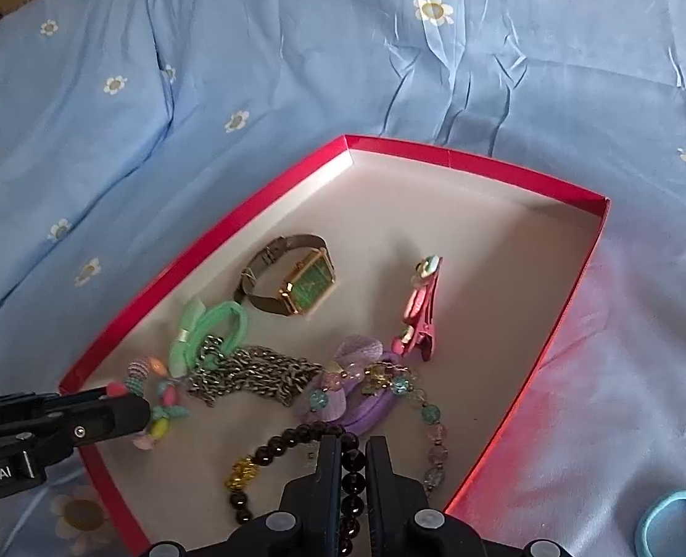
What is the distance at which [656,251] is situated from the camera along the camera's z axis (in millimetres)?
172

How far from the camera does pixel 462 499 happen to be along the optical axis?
11.4cm

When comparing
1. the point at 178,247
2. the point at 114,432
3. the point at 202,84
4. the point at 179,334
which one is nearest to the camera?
the point at 114,432

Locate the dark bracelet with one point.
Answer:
(279, 444)

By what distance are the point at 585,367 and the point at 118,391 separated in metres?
0.227

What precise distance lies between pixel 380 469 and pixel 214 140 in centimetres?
54.6

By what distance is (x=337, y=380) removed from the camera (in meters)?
0.156

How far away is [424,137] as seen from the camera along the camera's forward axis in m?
0.368

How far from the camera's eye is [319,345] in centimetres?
18.8

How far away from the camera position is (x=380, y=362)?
16.0 cm

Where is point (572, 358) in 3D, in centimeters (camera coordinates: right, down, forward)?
(10.4, 3.2, 14.7)

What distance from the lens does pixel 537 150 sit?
0.263 m

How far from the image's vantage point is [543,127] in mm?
295

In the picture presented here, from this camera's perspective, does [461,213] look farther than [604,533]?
Yes

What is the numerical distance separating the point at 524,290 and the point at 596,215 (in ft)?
0.251

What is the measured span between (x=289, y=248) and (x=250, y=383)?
0.100 m

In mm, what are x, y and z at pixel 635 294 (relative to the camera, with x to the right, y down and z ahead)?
(156, 1, 160)

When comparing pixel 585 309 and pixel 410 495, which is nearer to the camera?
pixel 410 495
